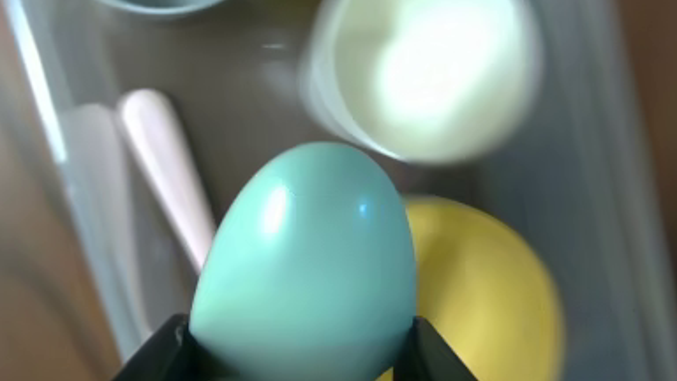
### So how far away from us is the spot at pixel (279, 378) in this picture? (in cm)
8.7 centimetres.

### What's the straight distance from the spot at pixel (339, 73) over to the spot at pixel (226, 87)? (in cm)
9.1 centimetres.

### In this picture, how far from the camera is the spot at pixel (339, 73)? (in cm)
19.2 centimetres.

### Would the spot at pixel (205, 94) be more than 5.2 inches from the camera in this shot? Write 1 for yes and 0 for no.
1

